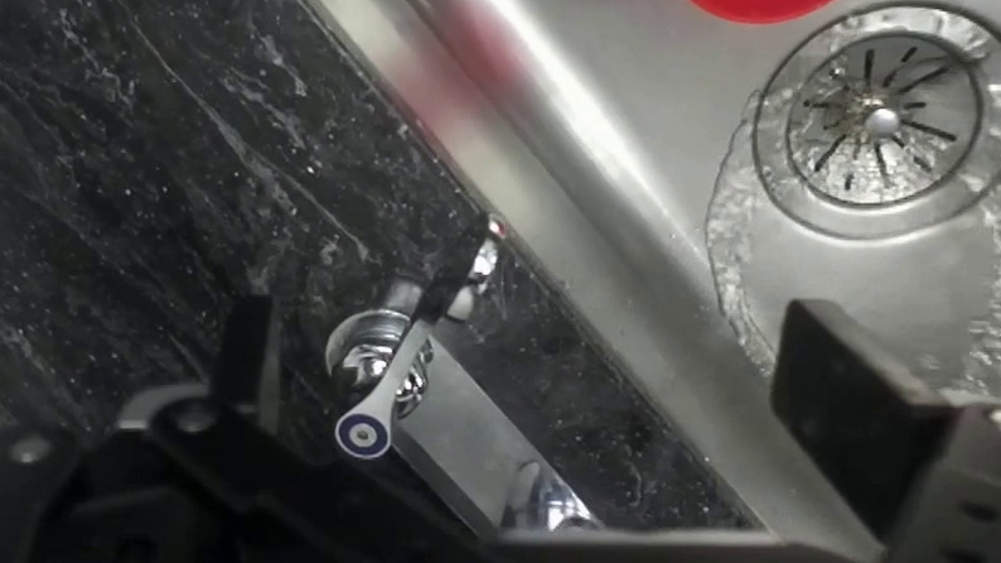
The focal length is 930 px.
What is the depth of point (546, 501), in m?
0.365
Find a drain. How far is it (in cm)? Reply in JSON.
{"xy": [894, 97], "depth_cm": 44.9}
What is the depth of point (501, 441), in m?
0.367
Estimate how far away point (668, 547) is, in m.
0.096
